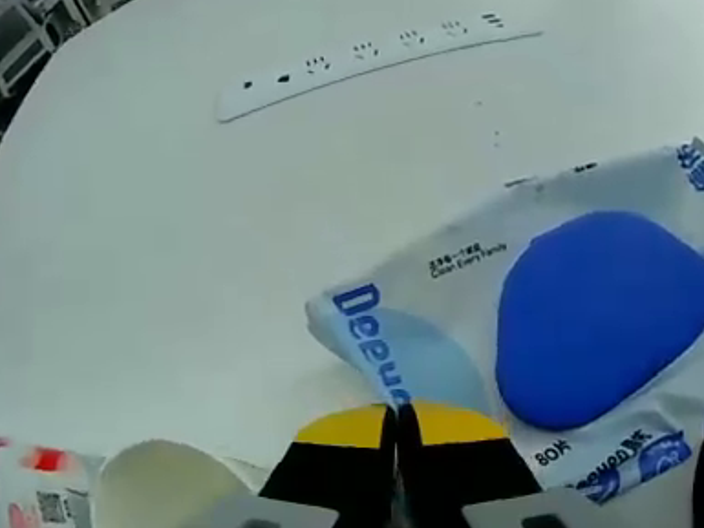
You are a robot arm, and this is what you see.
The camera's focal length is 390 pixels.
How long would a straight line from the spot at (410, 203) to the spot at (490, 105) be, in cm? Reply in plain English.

I get 10.3 centimeters.

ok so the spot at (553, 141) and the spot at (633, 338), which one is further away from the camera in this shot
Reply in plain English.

The spot at (553, 141) is the more distant one.

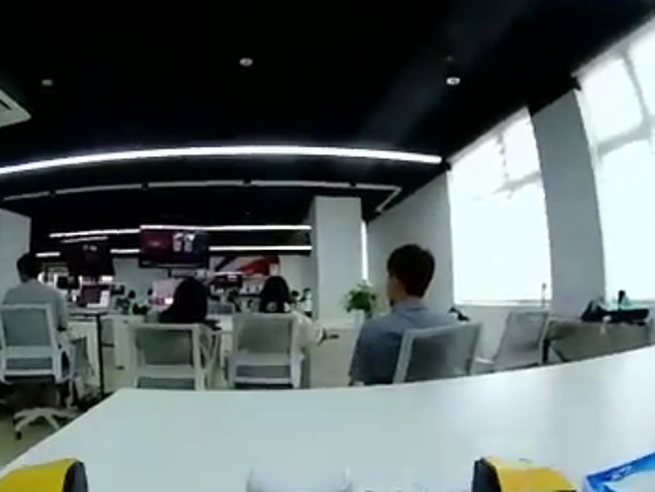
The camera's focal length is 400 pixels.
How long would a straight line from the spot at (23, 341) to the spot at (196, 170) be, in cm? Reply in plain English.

I get 348.8 centimeters.

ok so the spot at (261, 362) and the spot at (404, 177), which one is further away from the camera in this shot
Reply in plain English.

The spot at (404, 177) is the more distant one.

